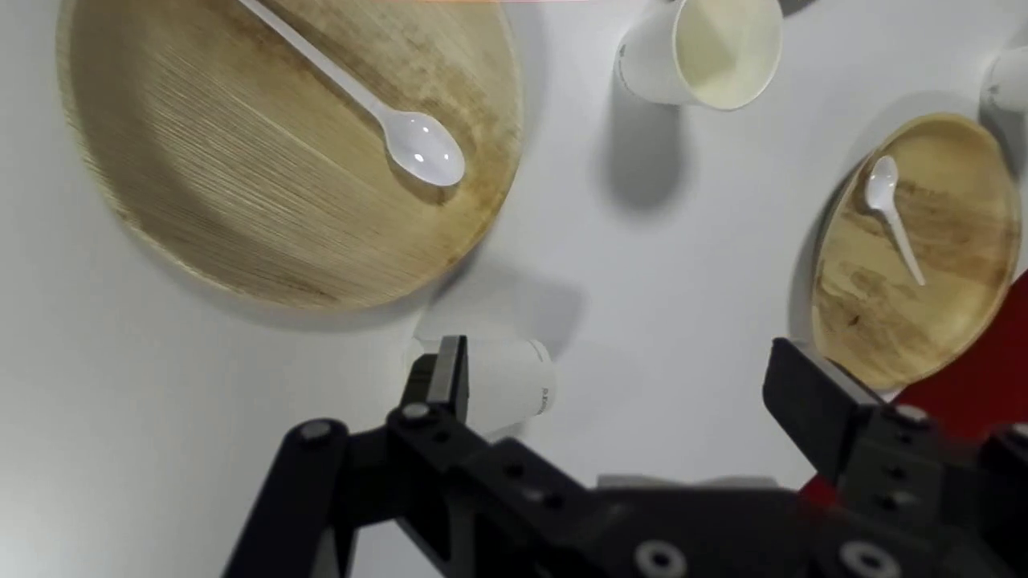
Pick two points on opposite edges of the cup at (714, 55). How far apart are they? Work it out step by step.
True size: about 10.3 cm
Edge pixels: (618, 55), (781, 55)
Size in pixels = 781 - 618 = 163 px
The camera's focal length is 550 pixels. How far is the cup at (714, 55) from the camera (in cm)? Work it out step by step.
Depth = focal length * true size / size in pixels = 550 * 10.3 / 163 = 34.8 cm
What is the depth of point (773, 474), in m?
0.54
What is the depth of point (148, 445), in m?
0.35
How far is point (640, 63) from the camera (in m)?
0.36
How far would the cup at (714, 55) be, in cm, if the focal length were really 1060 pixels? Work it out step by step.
Depth = focal length * true size / size in pixels = 1060 * 10.3 / 163 = 67.0 cm
